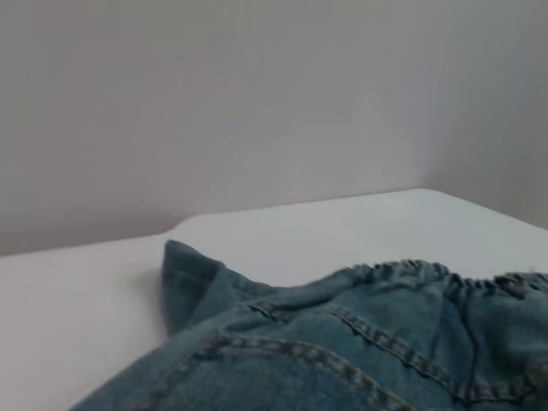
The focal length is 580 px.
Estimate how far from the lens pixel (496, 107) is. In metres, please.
0.773 metres
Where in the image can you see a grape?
There isn't a grape in this view.
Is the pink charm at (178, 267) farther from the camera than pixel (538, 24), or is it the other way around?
There isn't a pink charm in this view.
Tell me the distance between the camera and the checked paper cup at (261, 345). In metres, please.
No checked paper cup in view, so I can't say.
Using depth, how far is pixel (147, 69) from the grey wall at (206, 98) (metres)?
0.059 metres
